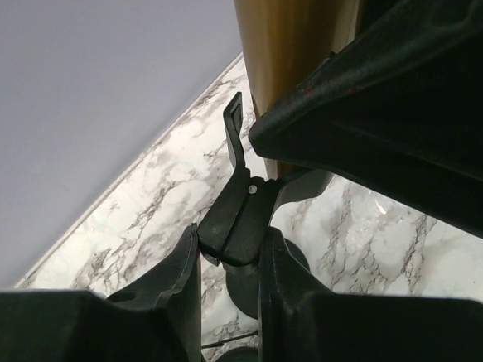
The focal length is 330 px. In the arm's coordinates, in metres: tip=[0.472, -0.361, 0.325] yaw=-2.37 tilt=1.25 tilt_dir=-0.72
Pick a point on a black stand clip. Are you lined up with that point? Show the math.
Black stand clip: at (237, 217)
Going straight down, the gripper lands at: (237, 236)
Error right in the picture ≈ 0.005 m
Error up in the picture ≈ 0.004 m
Picture right, in the arm's axes = (cos(yaw), sin(yaw)) = (cos(-2.37), sin(-2.37)) = (-0.717, -0.697)
Picture up, in the arm's axes = (-sin(yaw), cos(yaw)) = (0.697, -0.717)
Move = error right × picture right + error up × picture up = 0.005 × (-0.717, -0.697) + 0.004 × (0.697, -0.717) = (-0.001, -0.006) m
Goal = tip + move = (0.472, -0.361) + (-0.001, -0.006) = (0.471, -0.367) m
Length of the move = √((-0.001)² + (-0.006)²) = 0.006 m
Lined up (within 0.02 m)? 0.006 < 0.02, so yes
